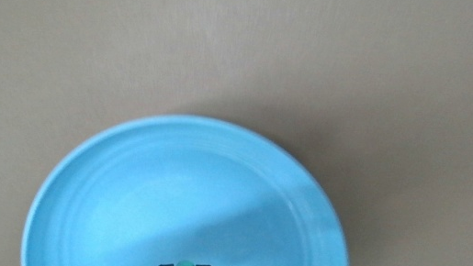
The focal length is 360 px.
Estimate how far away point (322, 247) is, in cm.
21.4
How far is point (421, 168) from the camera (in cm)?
21.7
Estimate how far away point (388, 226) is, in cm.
22.5
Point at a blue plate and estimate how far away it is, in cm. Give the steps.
Position in the image: (167, 189)
Endpoints: (28, 216), (341, 231)
Size in the image = sqrt((341 - 28)^2 + (231 - 216)^2) = 313 px
True size: about 18.3 cm
Depth = focal length * true size / size in the image = 360 * 18.3 / 313 = 21.0 cm
